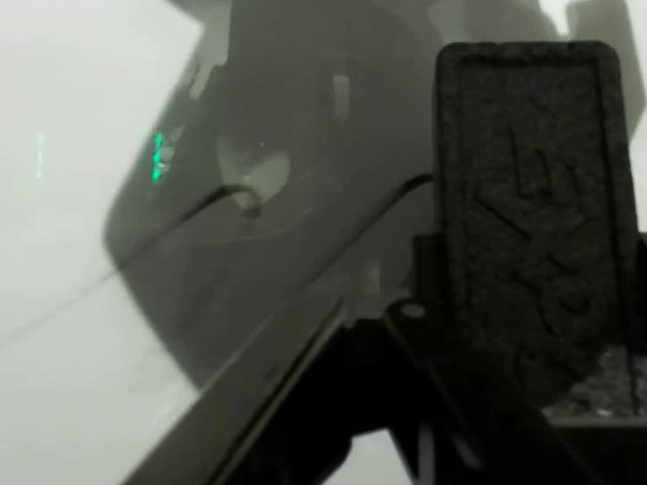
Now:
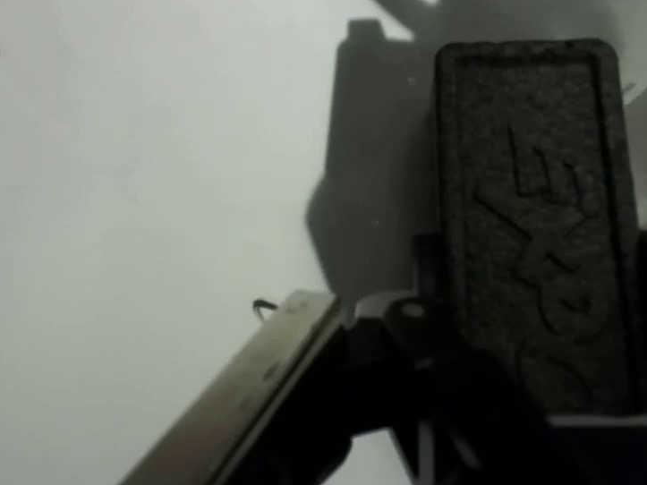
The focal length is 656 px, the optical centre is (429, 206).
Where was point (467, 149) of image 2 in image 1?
moved
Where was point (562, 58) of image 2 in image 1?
moved
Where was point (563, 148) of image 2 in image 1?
moved
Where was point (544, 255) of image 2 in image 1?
moved
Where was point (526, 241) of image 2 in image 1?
moved
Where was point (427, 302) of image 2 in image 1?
on the gripper
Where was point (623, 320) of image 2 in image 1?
moved
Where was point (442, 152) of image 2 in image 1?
moved
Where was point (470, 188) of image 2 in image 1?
moved
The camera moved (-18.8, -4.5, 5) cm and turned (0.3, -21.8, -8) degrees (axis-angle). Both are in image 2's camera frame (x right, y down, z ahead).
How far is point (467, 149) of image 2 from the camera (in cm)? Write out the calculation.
In image 1: it moved, so can't triangulate
Depth ≈ 16.0 cm
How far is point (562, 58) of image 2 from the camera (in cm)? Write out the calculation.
In image 1: it moved, so can't triangulate
Depth ≈ 16.7 cm
